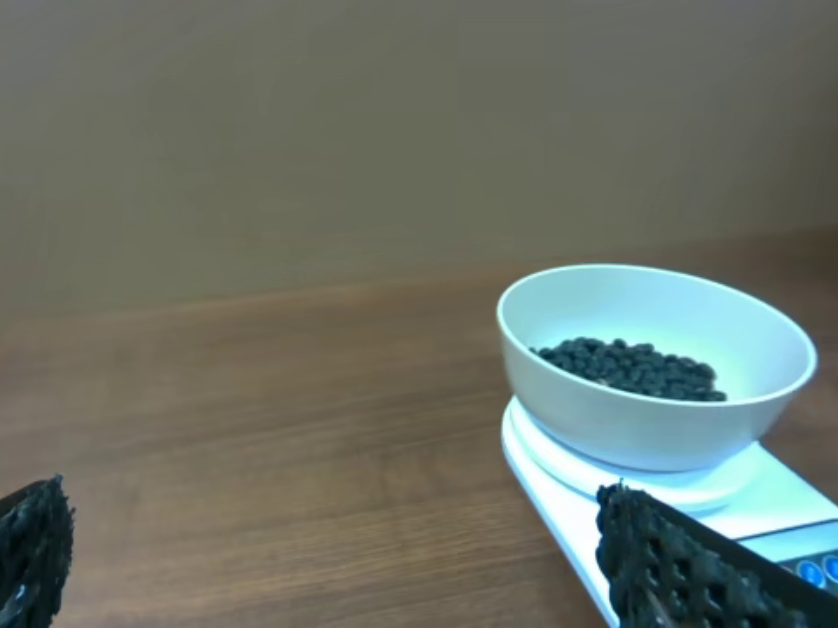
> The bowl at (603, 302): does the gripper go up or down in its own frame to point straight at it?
In the gripper's frame, pointing straight at the bowl at (603, 302) requires the gripper to move down.
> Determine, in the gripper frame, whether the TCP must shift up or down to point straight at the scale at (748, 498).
In the end effector's frame, the vertical direction toward the scale at (748, 498) is down.
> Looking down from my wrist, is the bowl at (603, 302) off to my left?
No.
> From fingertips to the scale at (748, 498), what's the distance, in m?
The fingertips are 0.321 m from the scale at (748, 498).
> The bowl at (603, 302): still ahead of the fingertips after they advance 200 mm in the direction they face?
Yes.
